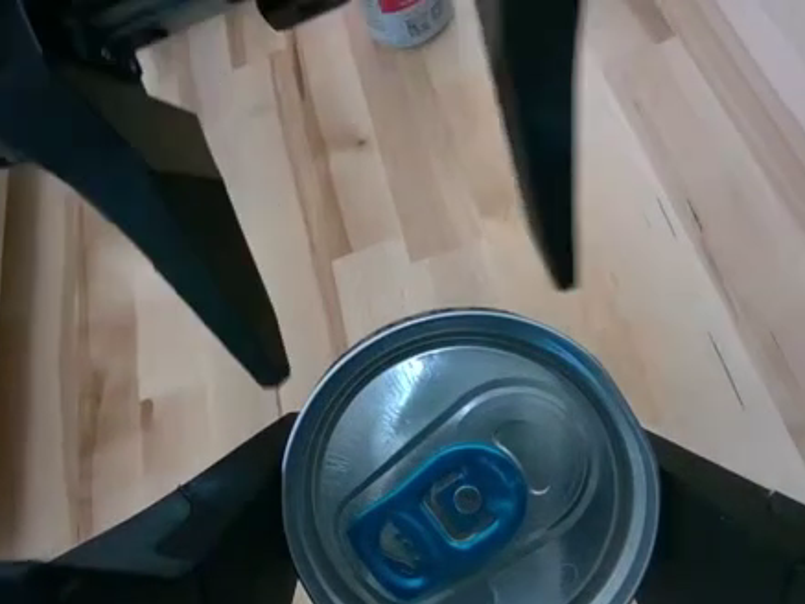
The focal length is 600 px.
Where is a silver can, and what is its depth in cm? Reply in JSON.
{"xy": [472, 470], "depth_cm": 8.1}
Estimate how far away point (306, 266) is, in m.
0.345
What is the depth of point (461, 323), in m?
0.083
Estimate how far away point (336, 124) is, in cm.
37.7
